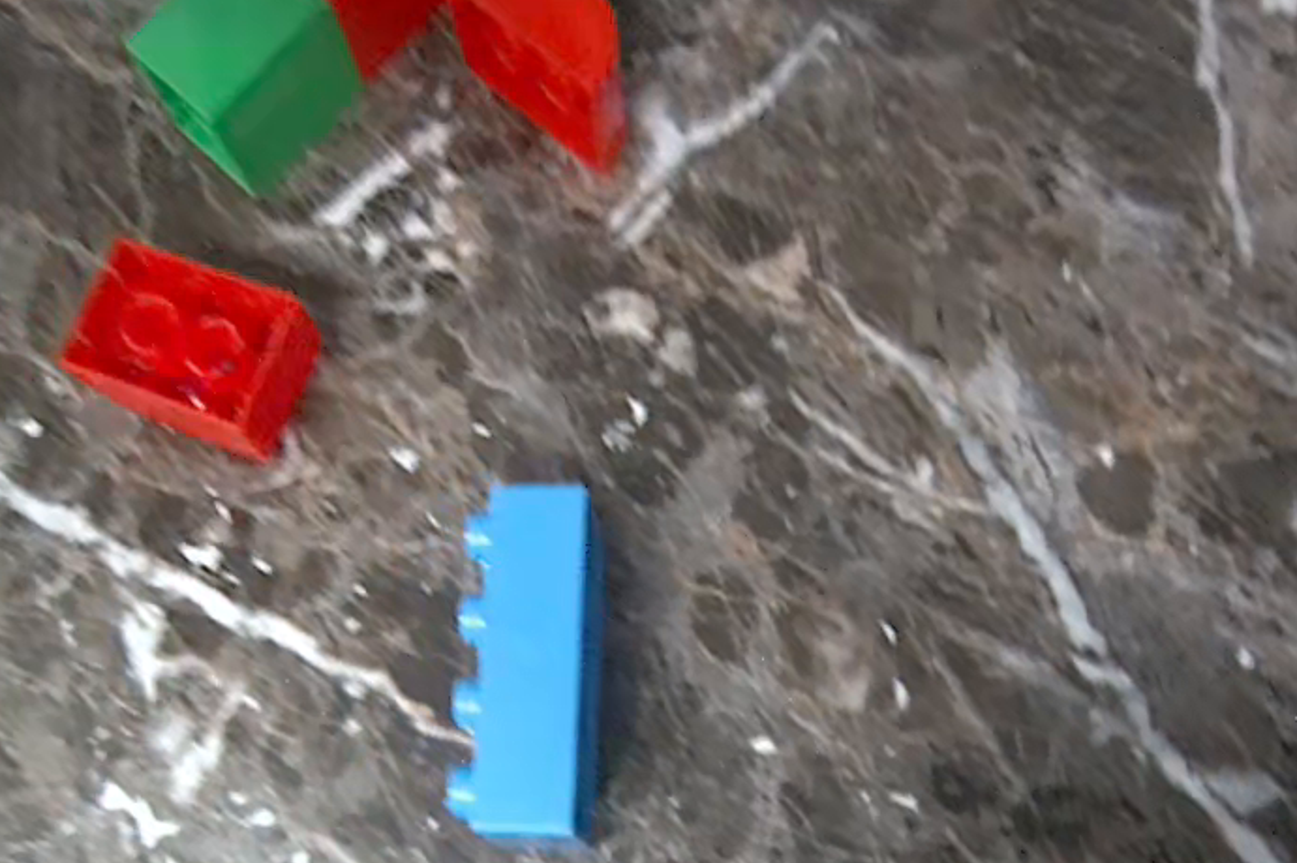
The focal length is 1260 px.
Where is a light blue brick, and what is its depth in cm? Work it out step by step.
Location: (532, 668)
Edge pixels: (521, 841), (534, 484)
Size in the image = √((534 − 521)² + (841 − 484)²) = 357 px
Physical size ≈ 6.4 cm
Distance from the camera = focal length × physical size ÷ size in the image = 1260 × 6.4 ÷ 357 = 22.6 cm
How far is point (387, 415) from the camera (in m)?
0.29
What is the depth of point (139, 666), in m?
0.29
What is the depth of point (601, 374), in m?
0.29
